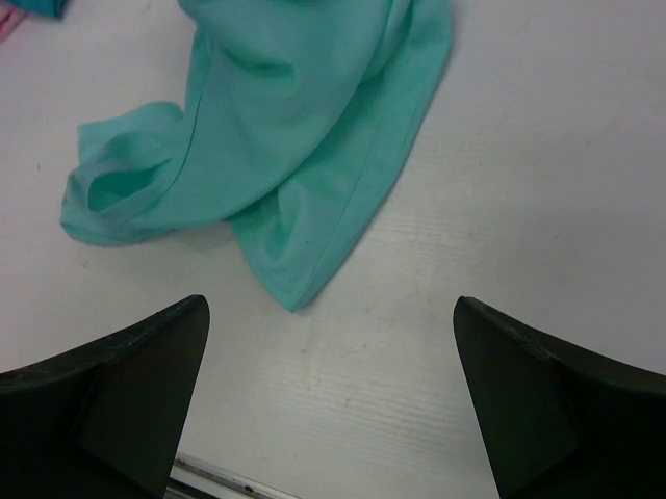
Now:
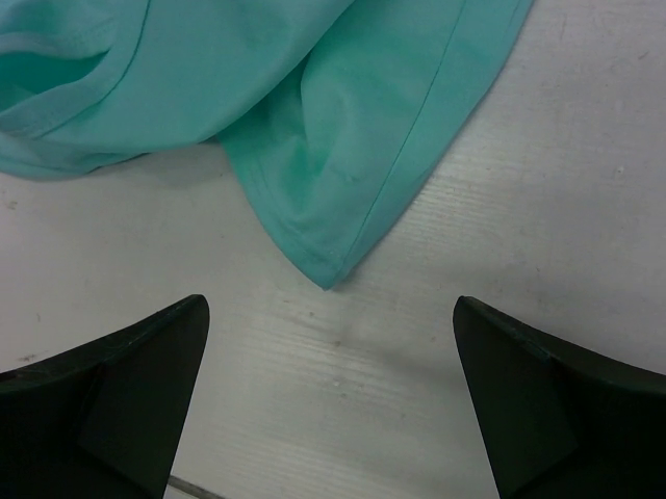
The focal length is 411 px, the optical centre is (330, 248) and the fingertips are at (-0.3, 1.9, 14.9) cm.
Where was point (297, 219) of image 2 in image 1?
[273, 267]
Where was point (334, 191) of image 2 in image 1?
[296, 249]
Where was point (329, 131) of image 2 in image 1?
[294, 213]
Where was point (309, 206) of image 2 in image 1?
[281, 258]
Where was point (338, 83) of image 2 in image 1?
[299, 185]
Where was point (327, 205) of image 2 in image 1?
[292, 257]
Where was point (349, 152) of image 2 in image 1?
[305, 225]
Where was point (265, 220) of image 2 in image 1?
[254, 269]
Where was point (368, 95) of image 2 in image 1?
[317, 190]
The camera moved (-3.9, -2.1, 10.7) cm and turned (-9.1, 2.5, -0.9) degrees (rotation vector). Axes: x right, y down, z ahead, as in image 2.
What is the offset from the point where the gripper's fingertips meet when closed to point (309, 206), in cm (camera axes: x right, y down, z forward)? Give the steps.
Same point in image 1: (281, 258)
Lens distortion: small
Corrected for the turn = (281, 258) rotated by (9.1, -2.5, 0.9) degrees = (263, 191)
Parallax in x = 263 − 309 = -46 px
Pixels from centre = 263 − 330 = -67 px
Depth = (focal length × move right − pixels from centre × move ahead) / parallax = (411 × (-3.9) − (-67) × 10.7) / (-46) = (-1602.9 − (-716.9)) / (-46) = -886 / (-46) = 19.3 cm
Right of the camera = (x − centre x) × depth / focal length = (309 − 330) × 19.3 / 411 = -1.0 cm
Down from the camera = (y − centre y) × depth / focal length = (206 − 248) × 19.3 / 411 = -2.0 cm
From the fingertips = (right, down, depth) − fingertips = (-1.0, -2.0, 19.3) − (-0.3, 1.9, 14.9) = (-0.7, -3.9, 4.4) cm
Is that point where the fingertips would close? no
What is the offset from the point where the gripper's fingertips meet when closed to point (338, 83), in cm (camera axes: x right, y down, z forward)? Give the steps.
Same point in image 1: (299, 185)
Lens distortion: small
Corrected for the turn = (299, 185) rotated by (9.1, -2.5, 0.9) degrees = (281, 115)
Parallax in x = 281 − 338 = -57 px
Pixels from centre = 281 − 330 = -49 px
Depth = (focal length × move right − pixels from centre × move ahead) / parallax = (411 × (-3.9) − (-49) × 10.7) / (-57) = (-1602.9 − (-524.3)) / (-57) = -1078.6 / (-57) = 18.9 cm
Right of the camera = (x − centre x) × depth / focal length = (338 − 330) × 18.9 / 411 = 0.4 cm
Down from the camera = (y − centre y) × depth / focal length = (83 − 248) × 18.9 / 411 = -7.6 cm
From the fingertips = (right, down, depth) − fingertips = (0.4, -7.6, 18.9) − (-0.3, 1.9, 14.9) = (0.7, -9.5, 4.0) cm
Is that point where the fingertips would close? no
